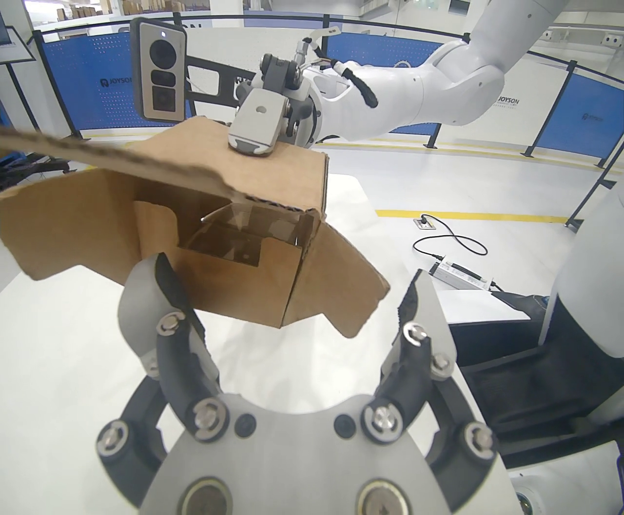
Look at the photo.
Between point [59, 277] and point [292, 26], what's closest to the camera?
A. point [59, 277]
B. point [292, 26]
A
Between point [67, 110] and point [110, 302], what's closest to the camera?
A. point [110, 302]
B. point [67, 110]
A
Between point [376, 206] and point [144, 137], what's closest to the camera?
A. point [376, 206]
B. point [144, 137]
A
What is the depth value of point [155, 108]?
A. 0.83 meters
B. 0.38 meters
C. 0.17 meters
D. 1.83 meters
C
